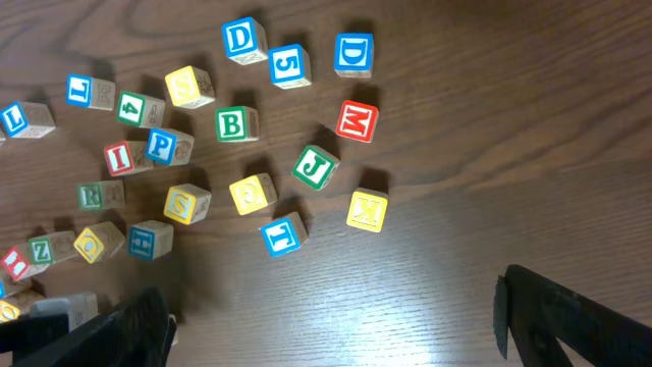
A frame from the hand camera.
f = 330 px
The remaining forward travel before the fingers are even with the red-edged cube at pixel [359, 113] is 20 centimetres.
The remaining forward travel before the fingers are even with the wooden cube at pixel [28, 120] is 27 centimetres.
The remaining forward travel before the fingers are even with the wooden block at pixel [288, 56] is 23 centimetres.
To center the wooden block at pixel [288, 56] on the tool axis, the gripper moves 3 centimetres left and 5 centimetres up.
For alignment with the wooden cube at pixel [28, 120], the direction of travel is left.
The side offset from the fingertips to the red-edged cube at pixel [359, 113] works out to 3 centimetres right.
